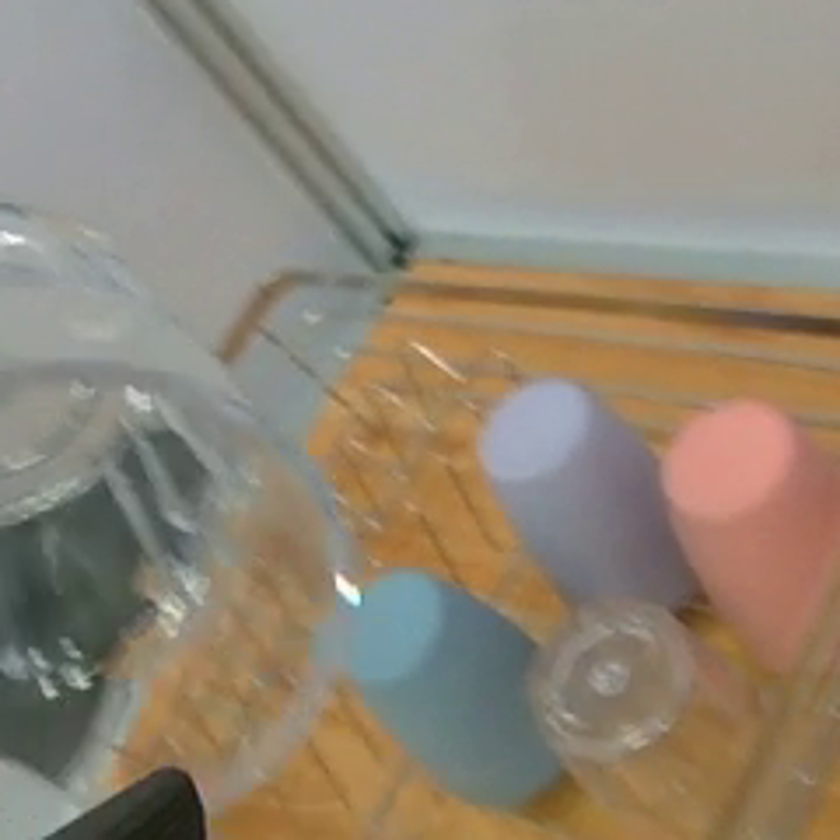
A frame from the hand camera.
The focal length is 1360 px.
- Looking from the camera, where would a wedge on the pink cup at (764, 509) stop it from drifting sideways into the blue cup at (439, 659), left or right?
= left
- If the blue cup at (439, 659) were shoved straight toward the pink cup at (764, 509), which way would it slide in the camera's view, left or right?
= right
